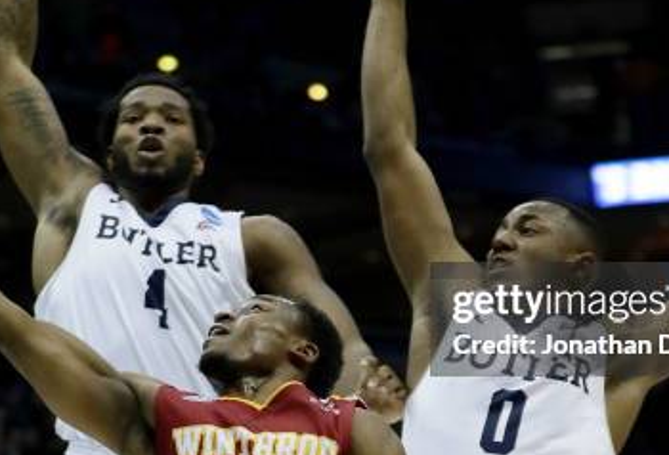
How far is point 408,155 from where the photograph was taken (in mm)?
4885

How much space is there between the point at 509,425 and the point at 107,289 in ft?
4.16

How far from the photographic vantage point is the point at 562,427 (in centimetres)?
475

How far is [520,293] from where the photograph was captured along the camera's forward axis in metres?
4.93

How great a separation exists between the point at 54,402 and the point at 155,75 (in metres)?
1.83

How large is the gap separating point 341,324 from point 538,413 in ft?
2.33

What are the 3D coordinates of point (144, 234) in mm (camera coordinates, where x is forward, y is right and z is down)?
(5425, -556, 20)

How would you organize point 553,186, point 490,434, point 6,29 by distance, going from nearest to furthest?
point 490,434
point 6,29
point 553,186

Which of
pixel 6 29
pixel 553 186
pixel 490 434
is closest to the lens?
pixel 490 434

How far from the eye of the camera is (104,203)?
5485mm

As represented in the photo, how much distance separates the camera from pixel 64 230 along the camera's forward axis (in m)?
5.53

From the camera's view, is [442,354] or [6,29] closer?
[442,354]

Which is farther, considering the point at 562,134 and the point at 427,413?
the point at 562,134

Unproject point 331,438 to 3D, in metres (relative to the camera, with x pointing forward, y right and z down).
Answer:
(4.23, -0.01, 0.48)

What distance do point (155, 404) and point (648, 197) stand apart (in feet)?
52.1

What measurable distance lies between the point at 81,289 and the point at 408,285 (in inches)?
38.9

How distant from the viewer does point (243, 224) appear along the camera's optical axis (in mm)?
5543

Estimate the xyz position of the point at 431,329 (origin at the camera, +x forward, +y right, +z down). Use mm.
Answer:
(4848, 252, 267)

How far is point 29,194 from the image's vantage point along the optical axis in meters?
5.72

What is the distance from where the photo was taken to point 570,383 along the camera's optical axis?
4.83 meters

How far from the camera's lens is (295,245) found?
5.51 meters

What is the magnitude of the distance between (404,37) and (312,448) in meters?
1.40
